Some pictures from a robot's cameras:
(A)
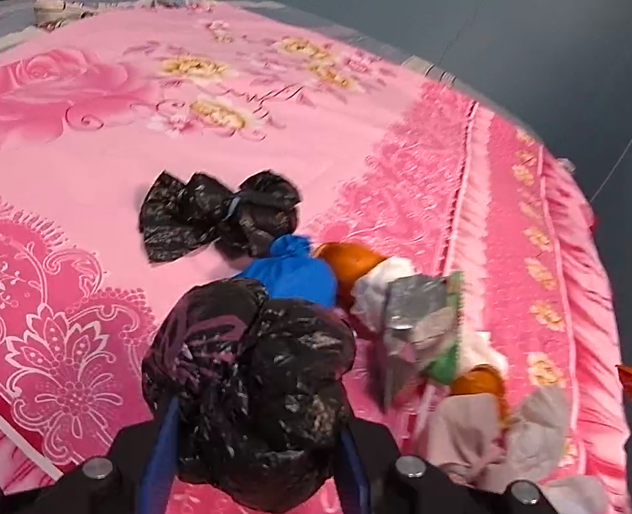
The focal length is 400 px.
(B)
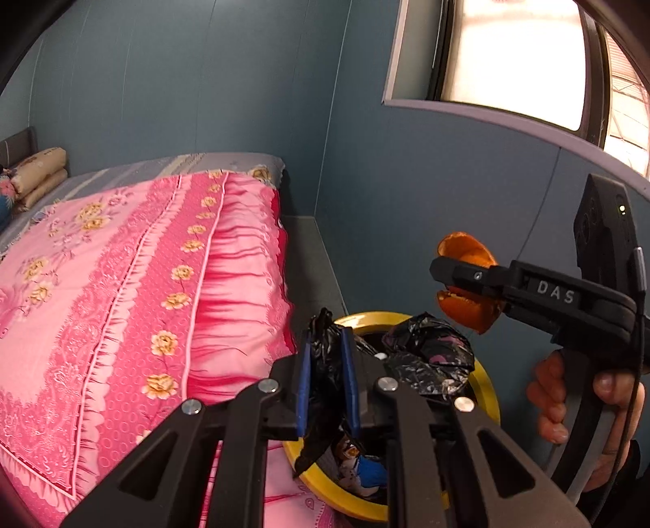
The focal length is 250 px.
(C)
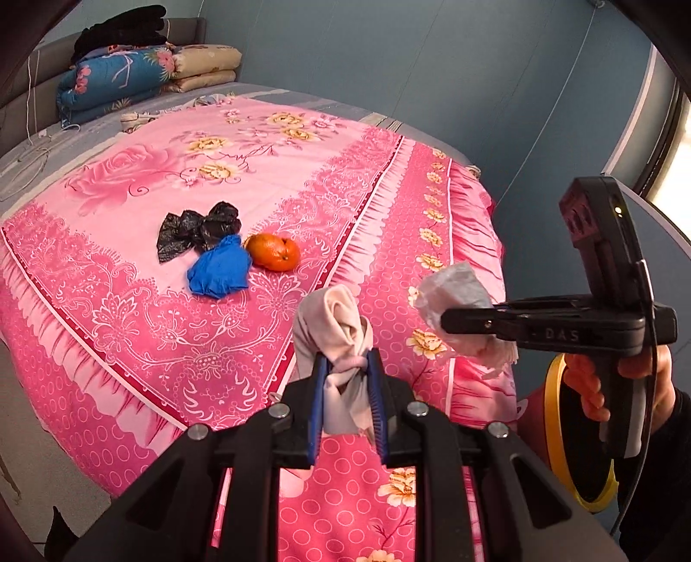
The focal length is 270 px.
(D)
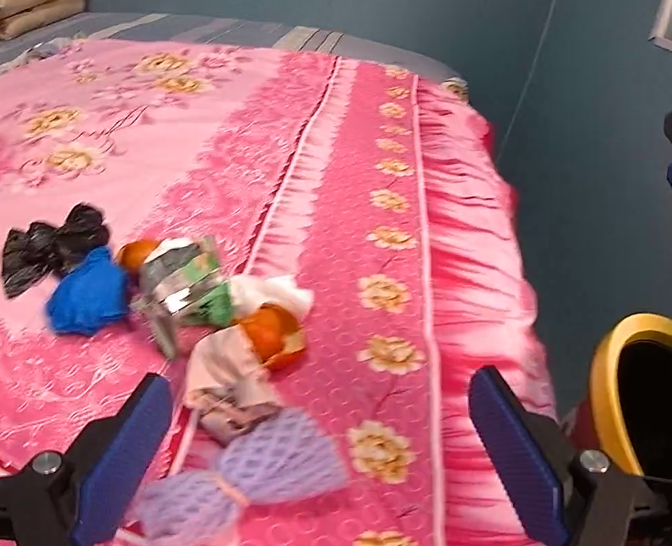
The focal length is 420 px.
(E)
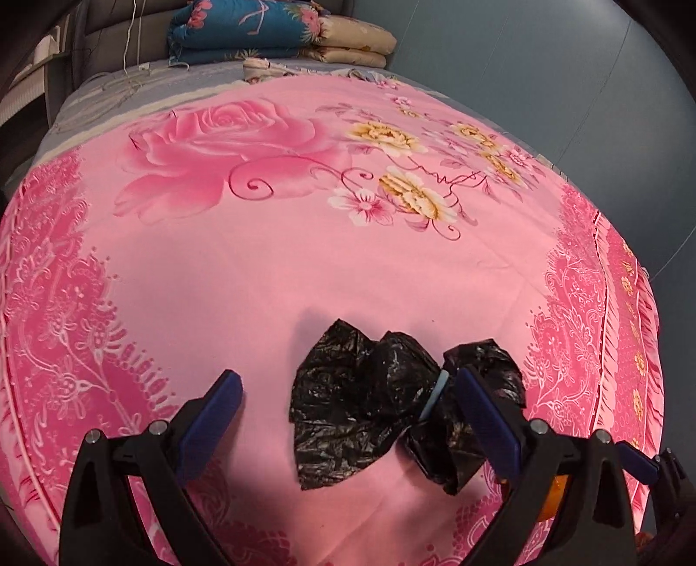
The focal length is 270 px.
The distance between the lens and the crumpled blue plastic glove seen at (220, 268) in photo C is 267 millimetres.
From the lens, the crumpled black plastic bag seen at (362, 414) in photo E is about 124 millimetres away.
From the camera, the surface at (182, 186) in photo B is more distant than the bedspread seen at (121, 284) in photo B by 367 millimetres.
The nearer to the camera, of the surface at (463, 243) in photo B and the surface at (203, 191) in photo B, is the surface at (463, 243) in photo B.
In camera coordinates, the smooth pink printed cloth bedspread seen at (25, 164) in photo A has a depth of 283 millimetres.
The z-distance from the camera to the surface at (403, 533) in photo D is 236 millimetres.
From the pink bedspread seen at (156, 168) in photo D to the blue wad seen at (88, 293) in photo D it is 272 millimetres.
